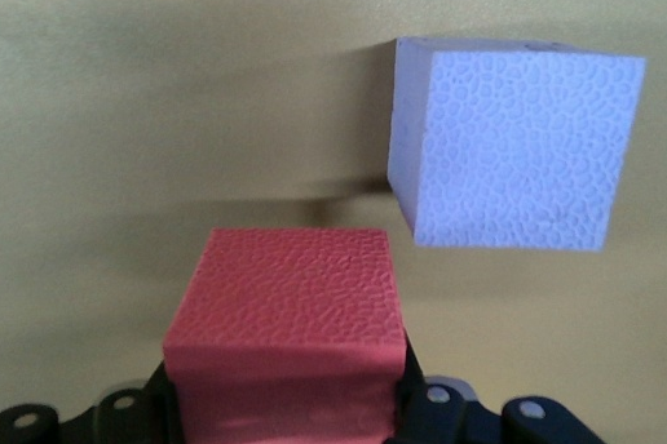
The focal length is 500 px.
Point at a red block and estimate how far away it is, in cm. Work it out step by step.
Pixel: (286, 338)
Endpoints: (164, 349), (405, 349)
Size in the image = 405 - 164 = 241 px
Actual size: about 5.7 cm
Depth = focal length * actual size / size in the image = 500 * 5.7 / 241 = 11.8 cm
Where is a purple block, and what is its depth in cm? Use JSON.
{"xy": [509, 129], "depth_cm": 14.0}
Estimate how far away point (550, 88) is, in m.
0.14
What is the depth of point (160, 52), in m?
0.19
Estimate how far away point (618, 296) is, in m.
0.23
